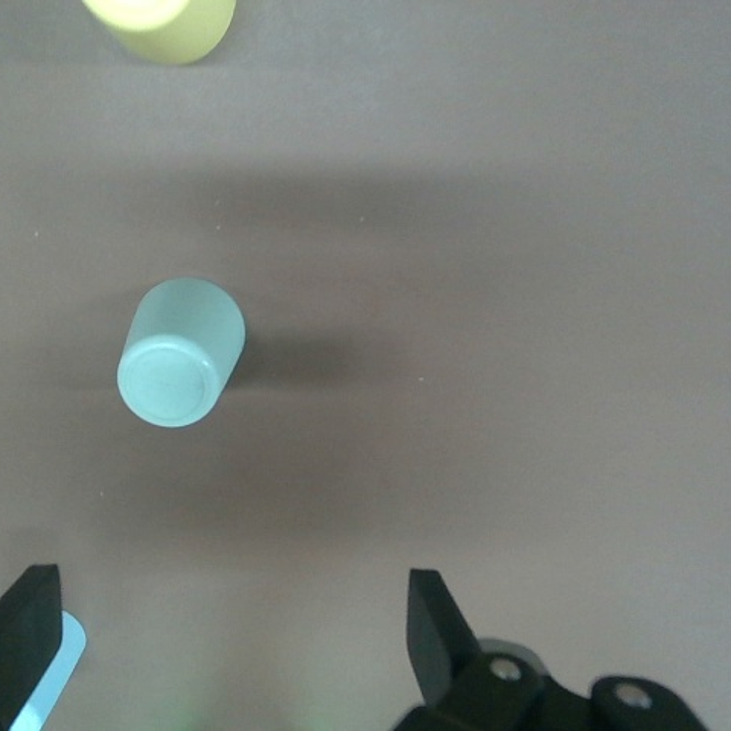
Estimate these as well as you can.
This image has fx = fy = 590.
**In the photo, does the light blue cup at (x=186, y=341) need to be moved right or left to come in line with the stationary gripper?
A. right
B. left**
A.

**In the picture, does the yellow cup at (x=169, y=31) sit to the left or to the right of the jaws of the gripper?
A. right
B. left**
B.

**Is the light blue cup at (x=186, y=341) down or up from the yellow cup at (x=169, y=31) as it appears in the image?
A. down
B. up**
A.

